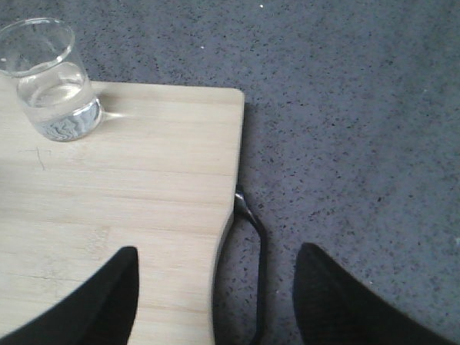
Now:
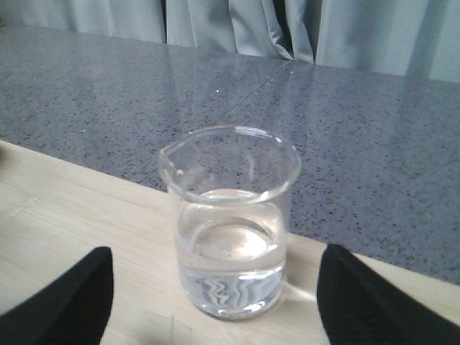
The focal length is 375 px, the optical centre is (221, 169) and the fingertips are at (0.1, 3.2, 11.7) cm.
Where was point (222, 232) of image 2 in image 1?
[52, 91]
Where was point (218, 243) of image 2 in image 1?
[51, 99]
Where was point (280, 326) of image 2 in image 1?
[102, 134]
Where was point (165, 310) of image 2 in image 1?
[31, 146]
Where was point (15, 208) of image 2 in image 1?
out of view
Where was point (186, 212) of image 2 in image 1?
[20, 85]
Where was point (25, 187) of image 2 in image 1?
out of view
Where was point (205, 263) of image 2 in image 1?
[45, 113]
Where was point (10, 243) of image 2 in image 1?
out of view
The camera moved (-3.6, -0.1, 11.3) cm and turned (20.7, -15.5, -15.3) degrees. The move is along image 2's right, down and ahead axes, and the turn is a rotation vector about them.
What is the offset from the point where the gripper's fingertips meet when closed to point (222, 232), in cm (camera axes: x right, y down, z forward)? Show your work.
In image 1: (52, 91)
Lens distortion: small
With the camera's turn undone = (52, 91) rotated by (-20.7, 15.5, 15.3) degrees = (172, 203)
Shift in x = 172 - 222 = -50 px
Pixels from centre = 172 - 221 = -49 px
Depth = (focal length * move right - pixels from centre * move ahead) / shift = (375 * (-3.6) - (-49) * 11.3) / (-50) = (-1350 - (-553.7)) / (-50) = -796.3 / (-50) = 15.9 cm
Right of the camera = (x - centre x) * depth / focal length = (222 - 221) * 15.9 / 375 = 0.0 cm
Down from the camera = (y - centre y) * depth / focal length = (232 - 169) * 15.9 / 375 = 2.7 cm
Offset = (right, down, depth) - fingertips = (0.0, 2.7, 15.9) - (0.1, 3.2, 11.7) = (-0.1, -0.5, 4.2) cm
Between the fingers? no
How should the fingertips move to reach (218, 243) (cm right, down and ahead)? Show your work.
In image 1: (51, 99)
Lens distortion: small
With the camera's turn undone = (51, 99) rotated by (-20.7, 15.5, 15.3) degrees = (168, 209)
Shift in x = 168 - 218 = -50 px
Pixels from centre = 168 - 221 = -53 px
Depth = (focal length * move right - pixels from centre * move ahead) / shift = (375 * (-3.6) - (-53) * 11.3) / (-50) = (-1350 - (-598.9)) / (-50) = -751.1 / (-50) = 15.0 cm
Right of the camera = (x - centre x) * depth / focal length = (218 - 221) * 15.0 / 375 = -0.1 cm
Down from the camera = (y - centre y) * depth / focal length = (243 - 169) * 15.0 / 375 = 3.0 cm
Offset = (right, down, depth) - fingertips = (-0.1, 3.0, 15.0) - (0.1, 3.2, 11.7) = (-0.2, -0.2, 3.3) cm
Between the fingers? no
